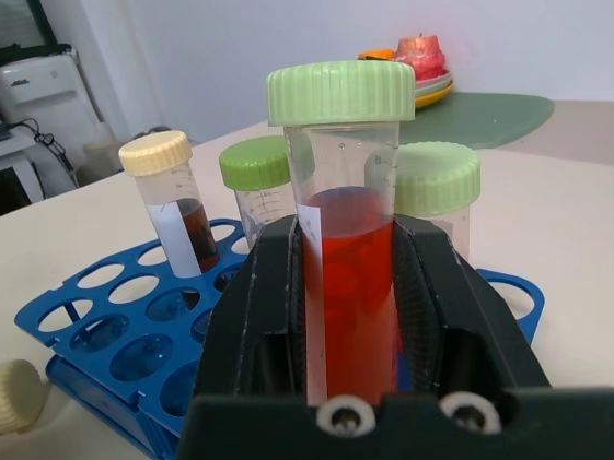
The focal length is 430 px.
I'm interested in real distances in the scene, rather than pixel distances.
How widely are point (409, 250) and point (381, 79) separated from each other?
3.3 centimetres

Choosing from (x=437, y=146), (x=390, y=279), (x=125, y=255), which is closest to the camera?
(x=390, y=279)

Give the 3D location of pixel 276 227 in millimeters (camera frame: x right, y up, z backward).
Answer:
(-7, 1, -97)

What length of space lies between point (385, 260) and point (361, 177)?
0.02 m

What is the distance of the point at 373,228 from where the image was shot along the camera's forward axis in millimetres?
93

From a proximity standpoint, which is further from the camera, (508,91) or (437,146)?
(508,91)

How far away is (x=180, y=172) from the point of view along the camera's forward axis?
8.33 inches

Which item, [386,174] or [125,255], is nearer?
[386,174]

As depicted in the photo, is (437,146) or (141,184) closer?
(437,146)

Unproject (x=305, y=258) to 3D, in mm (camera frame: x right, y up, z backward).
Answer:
(0, -6, -97)

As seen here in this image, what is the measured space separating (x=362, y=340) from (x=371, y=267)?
0.02 meters

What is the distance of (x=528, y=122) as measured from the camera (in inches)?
19.96

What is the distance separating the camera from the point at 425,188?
0.12 meters

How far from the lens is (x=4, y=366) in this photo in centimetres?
21.6

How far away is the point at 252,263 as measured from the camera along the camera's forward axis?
8.3cm

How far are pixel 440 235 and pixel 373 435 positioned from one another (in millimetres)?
47

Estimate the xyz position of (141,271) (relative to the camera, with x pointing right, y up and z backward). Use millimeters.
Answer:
(-95, -24, -249)

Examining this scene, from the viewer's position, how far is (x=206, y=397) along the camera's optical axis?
0.06 m

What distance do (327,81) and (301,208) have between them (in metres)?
0.03

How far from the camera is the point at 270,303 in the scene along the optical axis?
0.231 feet

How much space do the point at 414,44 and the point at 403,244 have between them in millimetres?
625

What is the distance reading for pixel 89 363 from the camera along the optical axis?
18.6cm

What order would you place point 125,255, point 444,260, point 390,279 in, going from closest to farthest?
1. point 444,260
2. point 390,279
3. point 125,255
